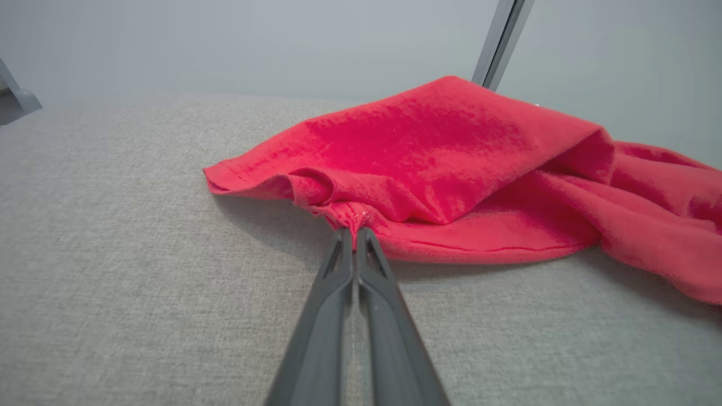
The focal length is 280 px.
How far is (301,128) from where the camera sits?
0.550 ft

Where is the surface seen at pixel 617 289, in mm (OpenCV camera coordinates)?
(138, 49, 145)

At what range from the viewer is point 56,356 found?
10.3cm

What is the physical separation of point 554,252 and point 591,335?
0.04 meters

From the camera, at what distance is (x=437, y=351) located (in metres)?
0.12

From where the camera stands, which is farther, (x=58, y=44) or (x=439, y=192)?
(x=58, y=44)

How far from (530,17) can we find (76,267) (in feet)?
2.29

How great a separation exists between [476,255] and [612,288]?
8.0cm

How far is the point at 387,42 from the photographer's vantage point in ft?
1.69

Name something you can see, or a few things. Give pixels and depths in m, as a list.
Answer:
- garment (452, 152): 0.149 m

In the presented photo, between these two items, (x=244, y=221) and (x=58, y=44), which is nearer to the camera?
(x=244, y=221)

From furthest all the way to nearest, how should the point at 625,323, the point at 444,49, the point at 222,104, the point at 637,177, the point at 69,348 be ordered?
the point at 444,49, the point at 222,104, the point at 637,177, the point at 625,323, the point at 69,348

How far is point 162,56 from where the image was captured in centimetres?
50.5

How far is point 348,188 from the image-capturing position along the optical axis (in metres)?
0.13

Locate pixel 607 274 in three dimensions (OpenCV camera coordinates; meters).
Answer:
(0.138, 0.043, 0.152)

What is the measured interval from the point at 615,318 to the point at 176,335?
0.664 feet

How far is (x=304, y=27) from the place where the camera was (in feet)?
1.60

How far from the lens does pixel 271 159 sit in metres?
0.17
